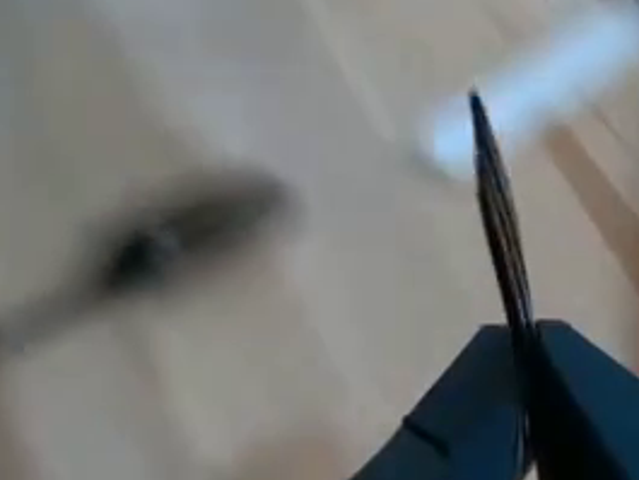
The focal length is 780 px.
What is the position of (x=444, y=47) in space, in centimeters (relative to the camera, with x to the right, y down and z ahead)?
(4.3, -6.5, 26.1)

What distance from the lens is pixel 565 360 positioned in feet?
0.28

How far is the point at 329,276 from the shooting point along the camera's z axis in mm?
244

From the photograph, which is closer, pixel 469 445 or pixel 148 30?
pixel 469 445

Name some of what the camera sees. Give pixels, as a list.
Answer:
- black utensil (500, 223)

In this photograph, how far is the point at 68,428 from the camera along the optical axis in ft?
0.81

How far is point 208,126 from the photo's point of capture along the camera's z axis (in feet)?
0.88

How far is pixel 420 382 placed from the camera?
0.750 ft

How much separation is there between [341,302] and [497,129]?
73 millimetres

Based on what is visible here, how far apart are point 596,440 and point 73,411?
0.21 meters

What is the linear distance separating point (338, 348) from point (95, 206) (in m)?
0.09

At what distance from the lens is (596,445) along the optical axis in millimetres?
67

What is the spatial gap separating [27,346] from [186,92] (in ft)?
0.31

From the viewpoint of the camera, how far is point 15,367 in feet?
0.84

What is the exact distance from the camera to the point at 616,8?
0.828 ft

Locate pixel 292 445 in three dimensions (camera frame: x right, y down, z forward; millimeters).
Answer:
(-7, 59, 231)

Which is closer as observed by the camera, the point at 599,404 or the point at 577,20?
the point at 599,404

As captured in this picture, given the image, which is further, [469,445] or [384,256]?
[384,256]
